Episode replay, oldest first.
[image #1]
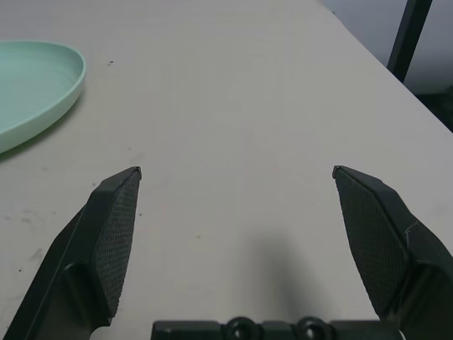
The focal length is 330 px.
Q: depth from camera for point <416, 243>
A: 0.083 m
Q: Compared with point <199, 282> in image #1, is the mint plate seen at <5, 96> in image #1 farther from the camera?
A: Yes
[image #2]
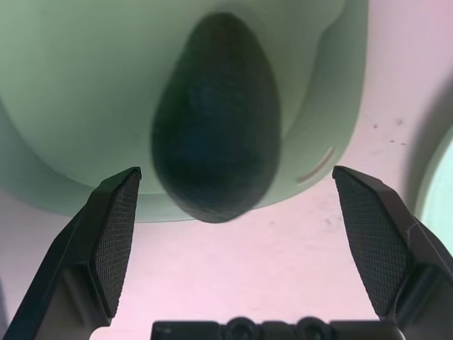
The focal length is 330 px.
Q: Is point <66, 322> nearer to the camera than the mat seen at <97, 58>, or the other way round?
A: Point <66, 322>
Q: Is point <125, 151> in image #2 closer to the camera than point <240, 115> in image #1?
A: Yes
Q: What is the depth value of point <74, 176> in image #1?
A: 0.196 m
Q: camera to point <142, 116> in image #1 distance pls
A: 0.245 m
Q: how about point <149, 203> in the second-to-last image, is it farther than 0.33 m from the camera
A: No
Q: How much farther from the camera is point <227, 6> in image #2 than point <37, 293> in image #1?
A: 0.086 m
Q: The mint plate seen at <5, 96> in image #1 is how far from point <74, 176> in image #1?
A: 0.122 m
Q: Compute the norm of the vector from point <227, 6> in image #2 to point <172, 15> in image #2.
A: 0.027 m
